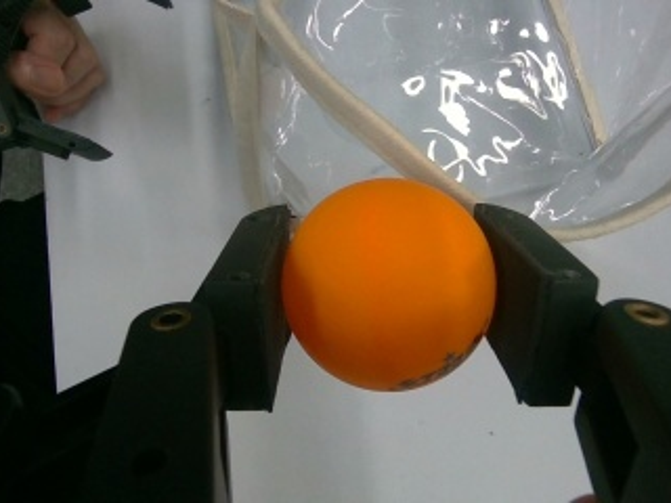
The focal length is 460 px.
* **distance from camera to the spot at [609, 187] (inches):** 12.0
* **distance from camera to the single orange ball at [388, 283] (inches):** 3.3
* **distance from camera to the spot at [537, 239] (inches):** 3.5
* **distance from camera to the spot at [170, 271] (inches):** 13.0
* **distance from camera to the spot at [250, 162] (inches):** 7.9
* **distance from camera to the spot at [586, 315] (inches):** 3.0
